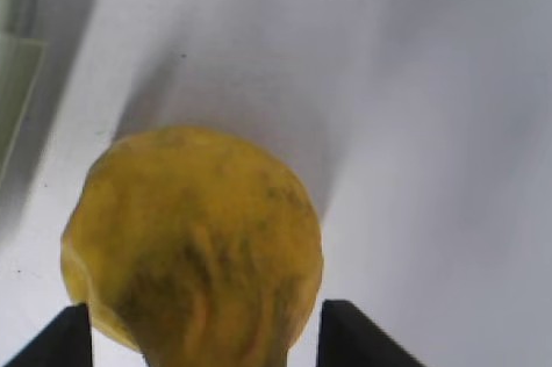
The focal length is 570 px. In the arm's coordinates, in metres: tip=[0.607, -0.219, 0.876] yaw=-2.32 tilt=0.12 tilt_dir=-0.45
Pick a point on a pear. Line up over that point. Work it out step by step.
Pear: at (195, 279)
Spot straight below the gripper: (202, 341)
Offset right in the picture: about -0.002 m
Offset up in the picture: about 0.011 m
Picture right, in the arm's axes = (cos(yaw), sin(yaw)) = (cos(-2.32), sin(-2.32)) = (-0.681, -0.732)
Picture up, in the arm's axes = (-sin(yaw), cos(yaw)) = (0.732, -0.681)
Move = offset right * picture right + offset up * picture up = -0.002 * (-0.681, -0.732) + 0.011 * (0.732, -0.681) = (0.009, -0.006) m
Goal = tip + move = (0.607, -0.219) + (0.009, -0.006) = (0.616, -0.225) m
Distance to move = sqrt(0.009^2 + (-0.006)^2) = 0.011 m
Lined up already (within 0.02 m)? 0.011 < 0.02, so yes
